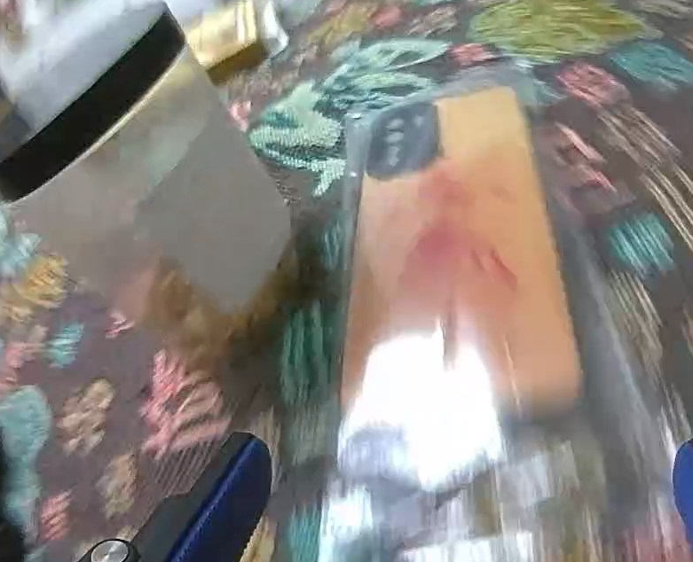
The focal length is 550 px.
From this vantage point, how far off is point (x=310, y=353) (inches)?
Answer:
I'd estimate 7.5 inches.
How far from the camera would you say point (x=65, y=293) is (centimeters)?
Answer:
Approximately 29.6 centimeters.
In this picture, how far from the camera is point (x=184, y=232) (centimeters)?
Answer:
Its depth is about 16.8 centimeters.
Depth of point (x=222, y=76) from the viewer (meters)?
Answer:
The camera is 0.381 meters from point (x=222, y=76).
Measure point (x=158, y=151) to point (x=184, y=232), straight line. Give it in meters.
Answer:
Around 0.029 meters, point to point.
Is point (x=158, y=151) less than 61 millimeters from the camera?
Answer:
no
